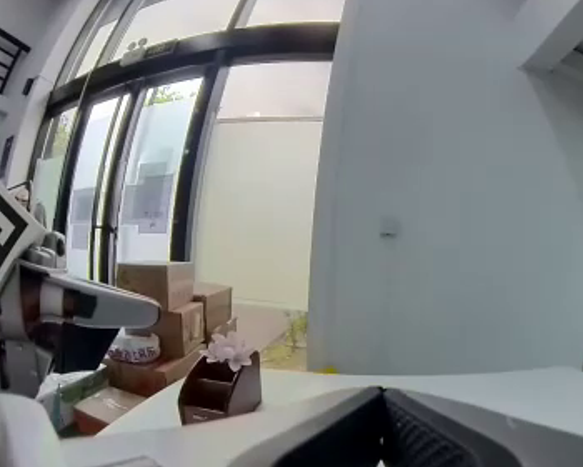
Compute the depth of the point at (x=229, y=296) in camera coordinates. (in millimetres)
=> 1428 millimetres.
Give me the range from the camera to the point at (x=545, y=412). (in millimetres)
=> 263 millimetres.
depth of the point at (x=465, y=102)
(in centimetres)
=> 109.3 centimetres.
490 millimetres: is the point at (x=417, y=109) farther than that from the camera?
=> Yes.
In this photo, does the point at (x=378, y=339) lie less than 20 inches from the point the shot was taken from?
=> No.
